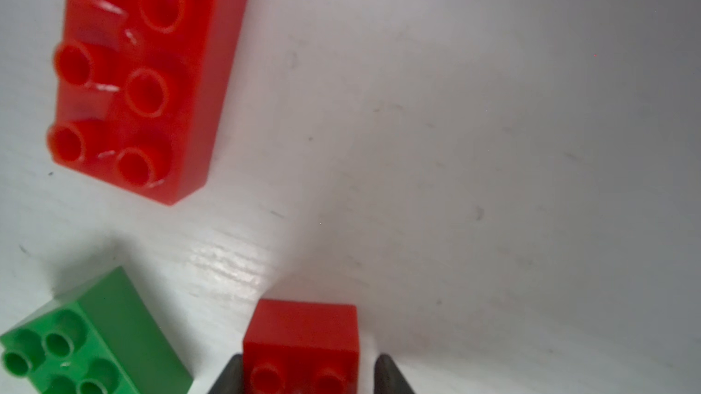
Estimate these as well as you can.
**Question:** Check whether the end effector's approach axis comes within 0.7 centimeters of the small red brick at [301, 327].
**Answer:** No.

